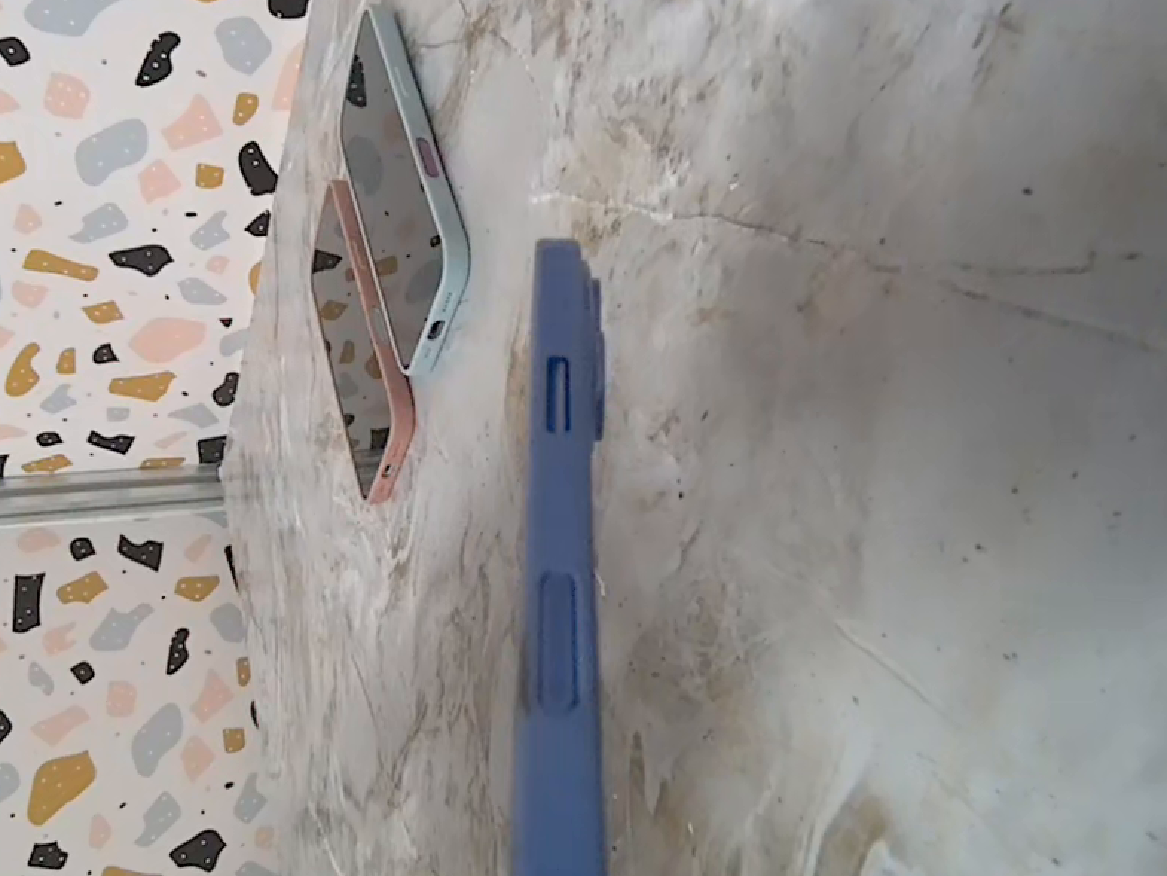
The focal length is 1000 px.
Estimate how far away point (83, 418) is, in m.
0.878
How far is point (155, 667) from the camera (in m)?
0.918
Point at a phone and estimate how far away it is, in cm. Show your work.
Location: (409, 213)
Endpoints: (367, 9), (437, 357)
Apparent span = √((437 - 367)² + (357 - 9)²) = 355 px
True span ≈ 15.0 cm
Depth = focal length · true span / apparent span = 1000 · 15.0 / 355 = 42.3 cm
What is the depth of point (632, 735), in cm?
29.4
